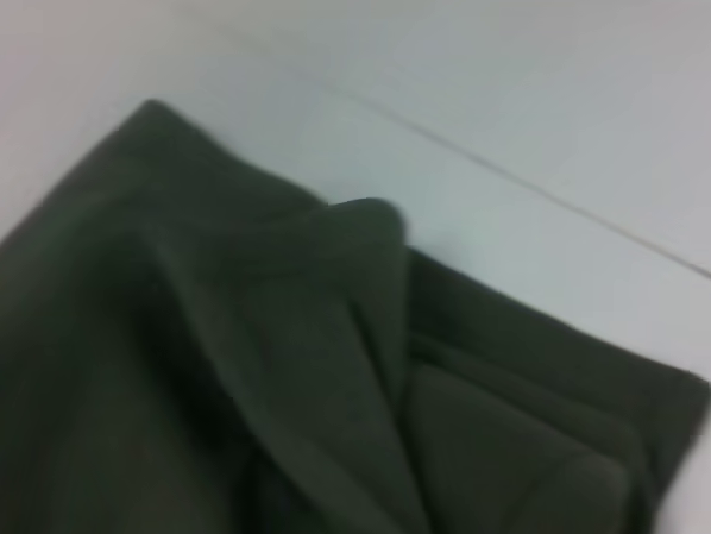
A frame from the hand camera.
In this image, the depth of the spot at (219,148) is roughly 32.4 cm.
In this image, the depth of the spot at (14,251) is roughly 28.7 cm.
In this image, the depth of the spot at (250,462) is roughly 25.7 cm.
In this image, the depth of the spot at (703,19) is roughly 40.5 cm.
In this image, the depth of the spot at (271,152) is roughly 32.7 cm.
